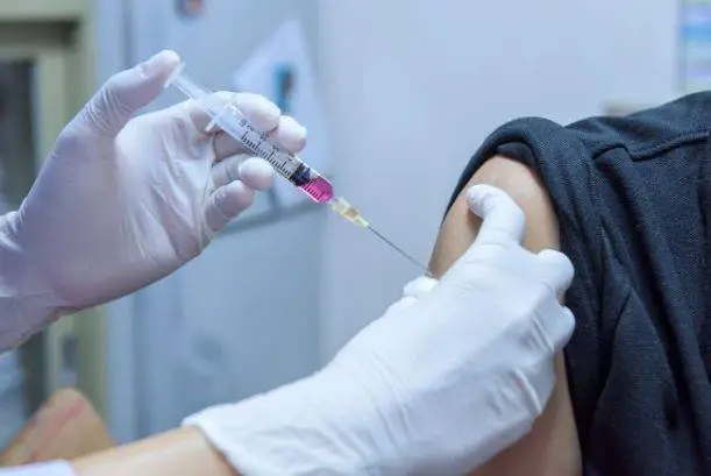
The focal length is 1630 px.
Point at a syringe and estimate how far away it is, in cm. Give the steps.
Location: (274, 153)
Opposite edges: (171, 76), (427, 271)
Apparent size = sqrt((427 - 171)**2 + (271 - 76)**2) = 322 px
True size ~ 13.6 cm
Distance = focal length * true size / apparent size = 1630 * 13.6 / 322 = 68.8 cm
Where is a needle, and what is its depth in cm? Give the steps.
Location: (399, 250)
Opposite edges: (368, 226), (431, 275)
Apparent size = sqrt((431 - 368)**2 + (275 - 226)**2) = 80 px
True size ~ 3.6 cm
Distance = focal length * true size / apparent size = 1630 * 3.6 / 80 = 73.3 cm
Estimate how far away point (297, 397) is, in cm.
58.1
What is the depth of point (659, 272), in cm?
62.1
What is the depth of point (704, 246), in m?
0.638
